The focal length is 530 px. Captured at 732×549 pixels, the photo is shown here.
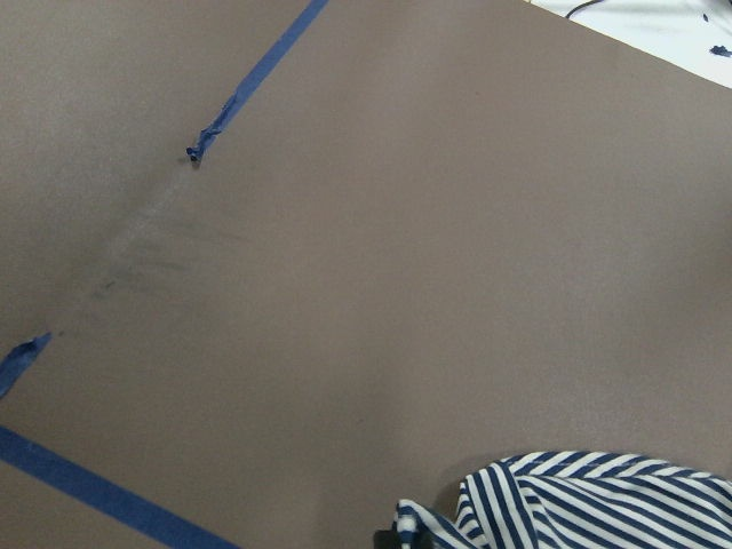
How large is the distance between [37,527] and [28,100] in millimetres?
210

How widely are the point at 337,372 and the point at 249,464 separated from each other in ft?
0.171

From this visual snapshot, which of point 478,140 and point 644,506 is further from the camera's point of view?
point 478,140

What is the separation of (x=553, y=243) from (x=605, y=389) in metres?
0.082

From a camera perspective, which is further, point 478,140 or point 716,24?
point 716,24

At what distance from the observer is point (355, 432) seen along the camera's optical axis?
222 millimetres

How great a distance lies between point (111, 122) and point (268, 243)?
10.8 centimetres

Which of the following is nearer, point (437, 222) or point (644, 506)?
point (644, 506)

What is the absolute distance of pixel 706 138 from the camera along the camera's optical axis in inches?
13.99

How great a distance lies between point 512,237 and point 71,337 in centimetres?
21.7

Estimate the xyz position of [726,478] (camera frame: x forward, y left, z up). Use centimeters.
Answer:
(24.0, -16.4, -9.1)

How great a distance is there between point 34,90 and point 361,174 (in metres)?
0.178

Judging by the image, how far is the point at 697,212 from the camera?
0.320 metres

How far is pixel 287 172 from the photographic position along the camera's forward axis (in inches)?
11.09

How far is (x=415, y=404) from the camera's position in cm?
23.2

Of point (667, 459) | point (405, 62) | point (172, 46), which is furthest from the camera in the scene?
point (405, 62)

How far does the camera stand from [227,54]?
31.6 cm

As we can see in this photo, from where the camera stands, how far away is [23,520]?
0.613ft

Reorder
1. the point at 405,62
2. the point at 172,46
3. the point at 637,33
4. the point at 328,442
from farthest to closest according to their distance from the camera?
the point at 637,33
the point at 405,62
the point at 172,46
the point at 328,442

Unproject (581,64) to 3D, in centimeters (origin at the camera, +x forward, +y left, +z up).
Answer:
(37.1, -15.0, 14.9)

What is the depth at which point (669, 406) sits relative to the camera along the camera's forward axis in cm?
25.3

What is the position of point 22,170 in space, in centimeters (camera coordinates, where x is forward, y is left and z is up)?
(25.4, 16.5, 5.1)

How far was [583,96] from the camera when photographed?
35.5cm
